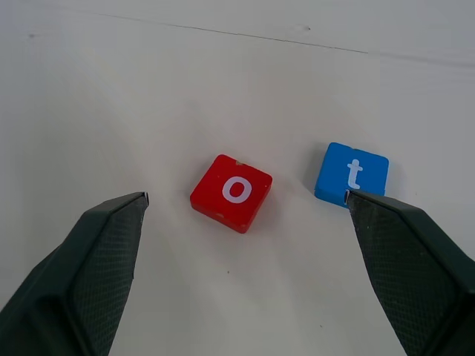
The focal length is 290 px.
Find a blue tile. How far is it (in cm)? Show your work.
Location: (349, 168)
Opposite edges: (320, 169), (384, 188)
Apparent span = sqrt((384 - 320)**2 + (188 - 169)**2) = 67 px
Actual span ~ 3.4 cm
Distance = focal length * actual span / apparent span = 290 * 3.4 / 67 = 14.7 cm
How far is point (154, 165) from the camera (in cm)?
17.9
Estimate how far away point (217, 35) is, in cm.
24.2
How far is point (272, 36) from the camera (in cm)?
23.8
